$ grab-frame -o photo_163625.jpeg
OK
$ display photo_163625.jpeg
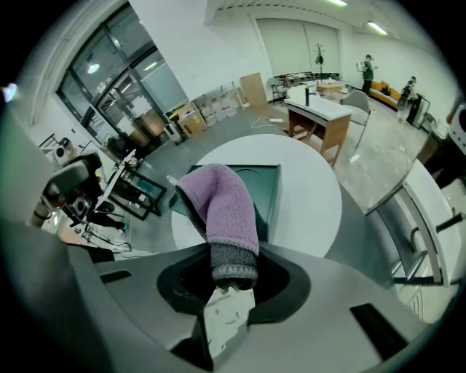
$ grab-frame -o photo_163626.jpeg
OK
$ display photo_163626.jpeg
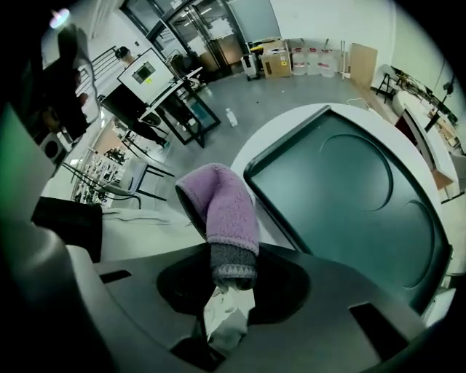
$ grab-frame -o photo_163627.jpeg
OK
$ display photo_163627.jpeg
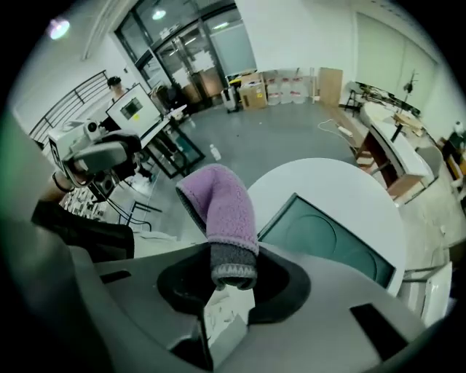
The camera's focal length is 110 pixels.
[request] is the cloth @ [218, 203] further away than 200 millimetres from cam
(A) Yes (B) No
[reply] (B)
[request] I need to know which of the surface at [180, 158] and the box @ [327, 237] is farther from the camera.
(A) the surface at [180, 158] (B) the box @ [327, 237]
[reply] (A)
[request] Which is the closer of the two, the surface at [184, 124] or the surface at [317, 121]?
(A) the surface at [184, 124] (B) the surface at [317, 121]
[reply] (B)
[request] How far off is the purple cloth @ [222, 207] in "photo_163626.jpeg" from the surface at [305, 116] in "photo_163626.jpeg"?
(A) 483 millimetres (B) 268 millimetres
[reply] (B)
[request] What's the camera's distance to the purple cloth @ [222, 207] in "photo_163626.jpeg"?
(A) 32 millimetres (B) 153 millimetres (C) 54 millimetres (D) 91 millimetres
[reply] (D)
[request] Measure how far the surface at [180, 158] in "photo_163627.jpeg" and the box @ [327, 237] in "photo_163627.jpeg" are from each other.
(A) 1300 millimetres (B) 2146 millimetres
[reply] (B)
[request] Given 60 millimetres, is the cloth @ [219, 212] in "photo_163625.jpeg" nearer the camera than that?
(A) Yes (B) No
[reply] (B)
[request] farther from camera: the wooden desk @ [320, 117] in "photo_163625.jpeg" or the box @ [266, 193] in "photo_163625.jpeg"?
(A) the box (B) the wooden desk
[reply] (B)
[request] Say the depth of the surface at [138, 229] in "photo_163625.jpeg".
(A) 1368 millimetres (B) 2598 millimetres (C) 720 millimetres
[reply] (A)
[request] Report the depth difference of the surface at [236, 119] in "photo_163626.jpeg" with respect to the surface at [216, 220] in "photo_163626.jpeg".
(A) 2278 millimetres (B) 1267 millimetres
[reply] (B)
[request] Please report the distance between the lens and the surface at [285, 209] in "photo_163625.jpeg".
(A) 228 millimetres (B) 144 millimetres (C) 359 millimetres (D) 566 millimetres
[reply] (A)
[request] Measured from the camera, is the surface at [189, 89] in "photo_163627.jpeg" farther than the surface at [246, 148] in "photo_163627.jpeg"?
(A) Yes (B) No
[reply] (A)
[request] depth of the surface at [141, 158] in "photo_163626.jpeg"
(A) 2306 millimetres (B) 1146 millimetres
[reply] (A)
